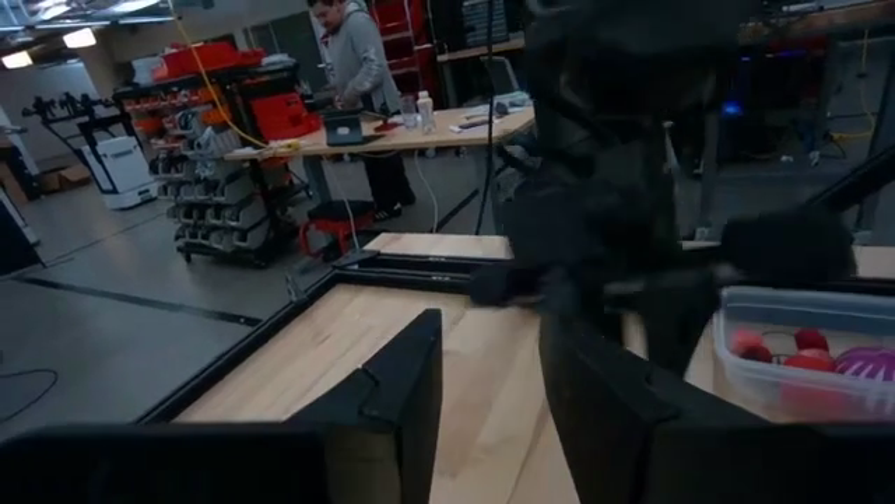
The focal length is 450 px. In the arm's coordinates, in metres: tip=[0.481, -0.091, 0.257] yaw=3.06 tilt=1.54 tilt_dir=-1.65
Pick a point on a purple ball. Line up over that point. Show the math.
Purple ball: at (864, 363)
Spot straight below the gripper: below the image
Gap right in the image: about 0.296 m
Gap up in the image: about 0.198 m
Image right, in the arm's axes = (cos(yaw), sin(yaw)) = (cos(3.06), sin(3.06)) = (-0.997, 0.082)
Image up, in the arm's axes = (-sin(yaw), cos(yaw)) = (-0.082, -0.997)
Move = gap right * image right + gap up * image up = 0.296 * (-0.997, 0.082) + 0.198 * (-0.082, -0.997) = (-0.311, -0.173) m
Target = tip + move = (0.481, -0.091) + (-0.311, -0.173) = (0.170, -0.264) m
Length of the move = sqrt((-0.311)^2 + (-0.173)^2) = 0.356 m
Already lined up (within 0.02 m)? 0.356 >= 0.02, so no
